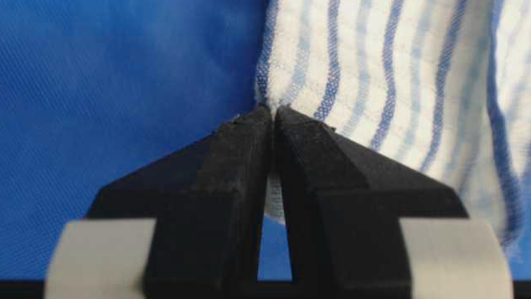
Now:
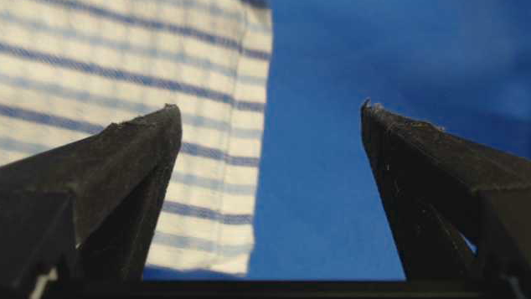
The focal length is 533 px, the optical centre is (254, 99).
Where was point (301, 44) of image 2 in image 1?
out of view
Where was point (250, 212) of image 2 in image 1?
out of view
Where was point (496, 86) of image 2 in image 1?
out of view
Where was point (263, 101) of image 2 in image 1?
out of view
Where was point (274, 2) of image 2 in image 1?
out of view
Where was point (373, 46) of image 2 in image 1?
out of view
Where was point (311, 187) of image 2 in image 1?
out of view
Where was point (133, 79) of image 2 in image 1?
out of view
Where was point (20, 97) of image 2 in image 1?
out of view
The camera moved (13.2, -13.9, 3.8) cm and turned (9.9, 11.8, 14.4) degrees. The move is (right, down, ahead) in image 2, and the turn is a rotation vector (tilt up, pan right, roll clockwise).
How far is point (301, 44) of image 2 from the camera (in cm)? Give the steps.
Same point in image 1: out of view, so can't triangulate
Depth by eye ≈ 29.1 cm
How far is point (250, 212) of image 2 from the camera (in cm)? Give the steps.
Same point in image 1: out of view, so can't triangulate
Depth by eye ≈ 26.1 cm
